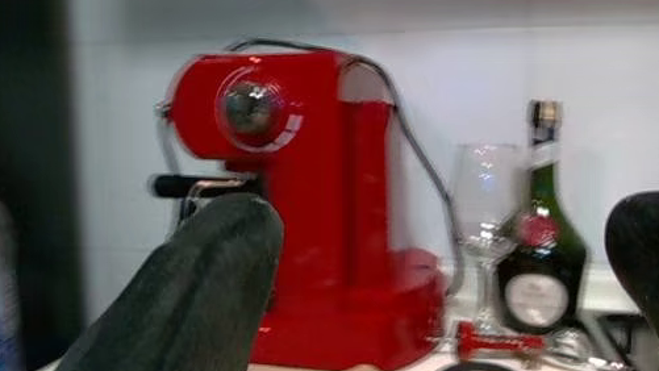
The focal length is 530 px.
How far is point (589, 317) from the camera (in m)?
0.56
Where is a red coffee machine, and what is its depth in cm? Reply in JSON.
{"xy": [297, 124], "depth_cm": 45.7}
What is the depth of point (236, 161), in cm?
47.9
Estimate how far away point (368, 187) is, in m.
0.49
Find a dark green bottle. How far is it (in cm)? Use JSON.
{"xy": [541, 275], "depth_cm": 51.6}
